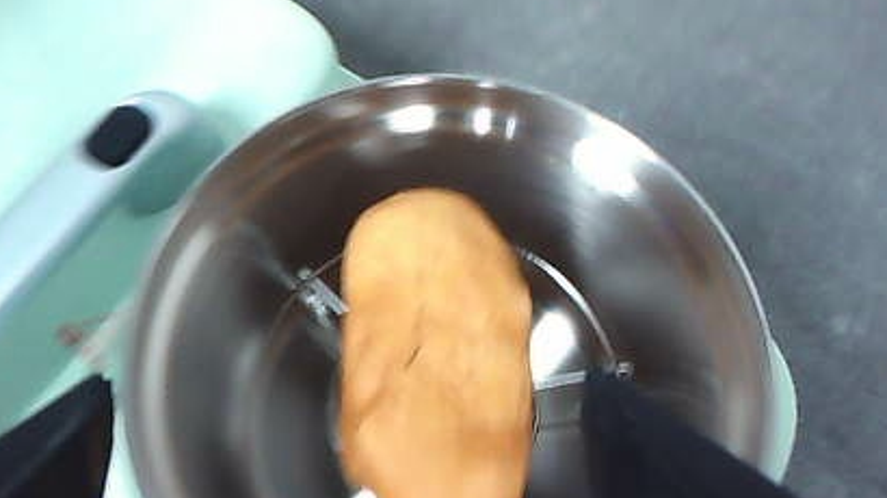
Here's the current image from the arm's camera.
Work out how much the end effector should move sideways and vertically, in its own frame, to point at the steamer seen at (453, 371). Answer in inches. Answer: right by 1 in, down by 2 in
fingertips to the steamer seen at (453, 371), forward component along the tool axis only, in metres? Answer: approx. 0.09 m
